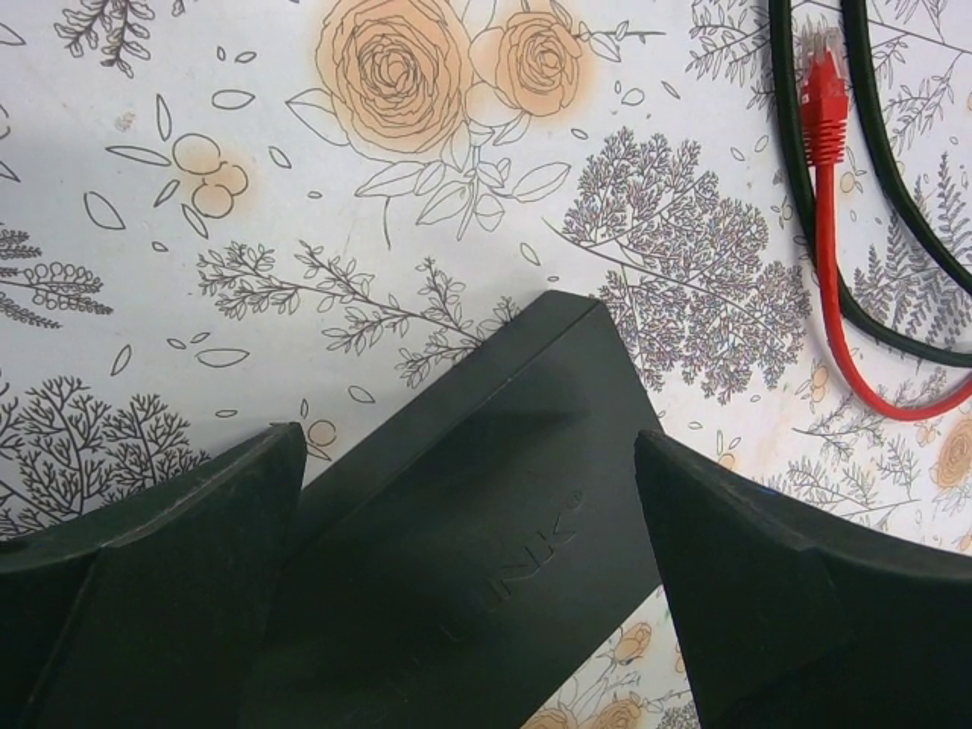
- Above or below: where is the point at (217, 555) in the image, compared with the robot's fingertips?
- The point at (217, 555) appears below the robot's fingertips in the image.
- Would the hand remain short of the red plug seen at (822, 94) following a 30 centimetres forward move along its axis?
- No.
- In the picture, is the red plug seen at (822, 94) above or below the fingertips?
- In the picture, the red plug seen at (822, 94) is above the fingertips.
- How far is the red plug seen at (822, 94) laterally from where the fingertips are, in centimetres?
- Just about 11.9 centimetres right.
